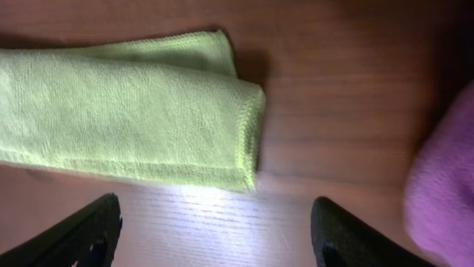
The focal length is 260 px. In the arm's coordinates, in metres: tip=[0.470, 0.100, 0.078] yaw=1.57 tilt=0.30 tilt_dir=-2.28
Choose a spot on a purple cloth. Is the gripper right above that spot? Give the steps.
Purple cloth: pixel (438, 203)
Spot straight below the gripper: (237, 157)
Offset right in the picture ≈ 0.093 m
Offset up in the picture ≈ -0.006 m
Picture right, in the arm's axes = (cos(yaw), sin(yaw)) = (cos(1.57), sin(1.57)) = (0.001, 1.000)
Picture up, in the arm's axes = (-sin(yaw), cos(yaw)) = (-1.000, 0.001)
Move = offset right × picture right + offset up × picture up = 0.093 × (0.001, 1.000) + (-0.006) × (-1.000, 0.001) = (0.006, 0.093) m
New position = tip + move = (0.470, 0.100) + (0.006, 0.093) = (0.476, 0.193) m
Length of the move = √(0.006² + 0.093²) = 0.093 m
Lined up (within 0.02 m)? 0.093 ≥ 0.02, so no
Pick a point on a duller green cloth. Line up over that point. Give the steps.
Duller green cloth: pixel (139, 110)
Spot straight below the gripper: (237, 157)
Offset right in the picture ≈ -0.064 m
Offset up in the picture ≈ 0.023 m
Picture right, in the arm's axes = (cos(yaw), sin(yaw)) = (cos(1.57), sin(1.57)) = (0.001, 1.000)
Picture up, in the arm's axes = (-sin(yaw), cos(yaw)) = (-1.000, 0.001)
Move = offset right × picture right + offset up × picture up = -0.064 × (0.001, 1.000) + 0.023 × (-1.000, 0.001) = (-0.023, -0.064) m
New position = tip + move = (0.470, 0.100) + (-0.023, -0.064) = (0.447, 0.036) m
Length of the move = √((-0.023)² + (-0.064)²) = 0.068 m
Already lined up (within 0.02 m)? 0.068 ≥ 0.02, so no
